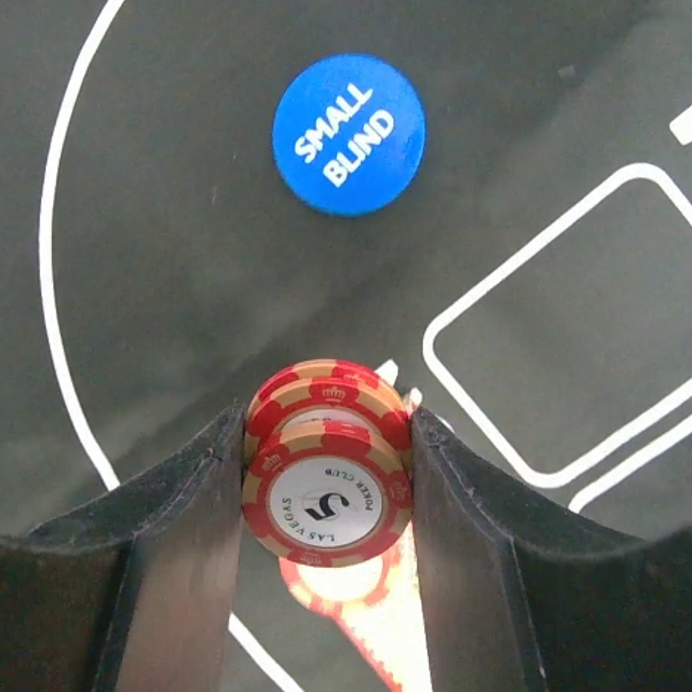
> What gripper opening do I need for the blue button? (Unit: inches)
2.0in
